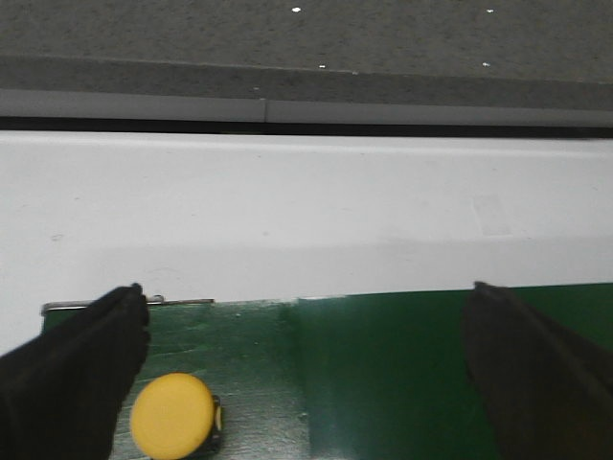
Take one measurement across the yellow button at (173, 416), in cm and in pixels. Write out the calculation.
Actual size ≈ 4.0 cm
Edge pixels: (131, 416), (214, 416)
Size in the image = 214 - 131 = 83 px
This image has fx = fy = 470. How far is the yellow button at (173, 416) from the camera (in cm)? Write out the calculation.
Distance = focal length · actual size / size in the image = 470 · 4.0 / 83 = 22.7 cm
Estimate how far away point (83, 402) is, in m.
0.088
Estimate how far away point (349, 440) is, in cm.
29.2
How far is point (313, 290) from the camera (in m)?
0.407
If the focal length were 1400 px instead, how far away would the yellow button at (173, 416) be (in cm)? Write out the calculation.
Distance = focal length · actual size / size in the image = 1400 · 4.0 / 83 = 67.5 cm
